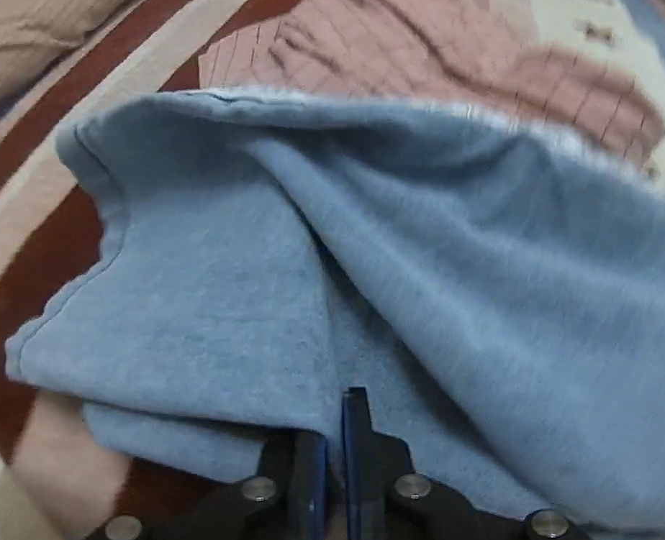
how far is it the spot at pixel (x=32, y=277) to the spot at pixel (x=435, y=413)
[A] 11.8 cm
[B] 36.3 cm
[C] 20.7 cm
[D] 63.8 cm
C
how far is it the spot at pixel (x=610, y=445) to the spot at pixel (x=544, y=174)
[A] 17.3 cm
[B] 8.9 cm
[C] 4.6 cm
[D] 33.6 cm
B
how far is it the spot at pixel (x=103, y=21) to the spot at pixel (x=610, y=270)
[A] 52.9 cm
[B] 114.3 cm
A
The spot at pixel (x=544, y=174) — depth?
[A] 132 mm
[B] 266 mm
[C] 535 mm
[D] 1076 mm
A
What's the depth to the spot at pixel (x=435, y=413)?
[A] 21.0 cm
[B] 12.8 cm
B
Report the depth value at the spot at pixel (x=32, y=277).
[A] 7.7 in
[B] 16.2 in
A
